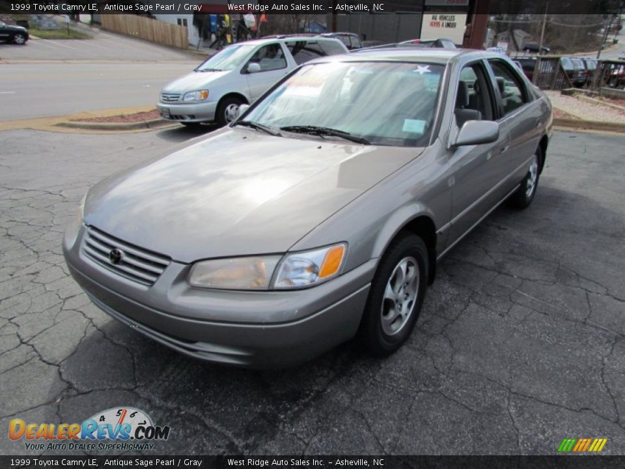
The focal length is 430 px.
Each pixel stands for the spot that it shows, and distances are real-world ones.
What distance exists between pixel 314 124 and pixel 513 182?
2164 millimetres

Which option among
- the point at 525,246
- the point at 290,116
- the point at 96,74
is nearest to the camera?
the point at 290,116

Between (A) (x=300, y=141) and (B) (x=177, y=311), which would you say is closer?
(B) (x=177, y=311)

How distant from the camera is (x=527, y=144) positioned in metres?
4.10

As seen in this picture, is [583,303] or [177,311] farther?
[583,303]

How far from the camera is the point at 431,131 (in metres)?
2.73

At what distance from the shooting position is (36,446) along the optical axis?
75.9 inches

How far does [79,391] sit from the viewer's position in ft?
7.24

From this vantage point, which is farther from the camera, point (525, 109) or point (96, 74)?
point (96, 74)

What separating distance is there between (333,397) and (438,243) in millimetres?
1196

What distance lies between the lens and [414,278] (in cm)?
255

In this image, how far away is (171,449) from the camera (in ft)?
6.28

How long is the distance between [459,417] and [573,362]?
868 millimetres

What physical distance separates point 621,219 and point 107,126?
8.40 meters

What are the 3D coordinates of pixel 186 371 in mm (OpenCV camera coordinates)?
(-689, 749, 2340)

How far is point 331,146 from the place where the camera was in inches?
108

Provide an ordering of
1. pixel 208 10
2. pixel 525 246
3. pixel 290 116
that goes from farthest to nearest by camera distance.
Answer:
pixel 208 10 → pixel 525 246 → pixel 290 116

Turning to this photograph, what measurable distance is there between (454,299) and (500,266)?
0.74 m

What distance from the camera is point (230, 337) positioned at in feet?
5.96

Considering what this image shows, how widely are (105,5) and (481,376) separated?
51662mm

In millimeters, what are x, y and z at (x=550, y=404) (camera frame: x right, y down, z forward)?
(1195, 855, 2148)

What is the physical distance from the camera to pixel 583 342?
260 cm

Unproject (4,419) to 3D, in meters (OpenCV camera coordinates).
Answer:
(-1.46, 0.88, 2.04)
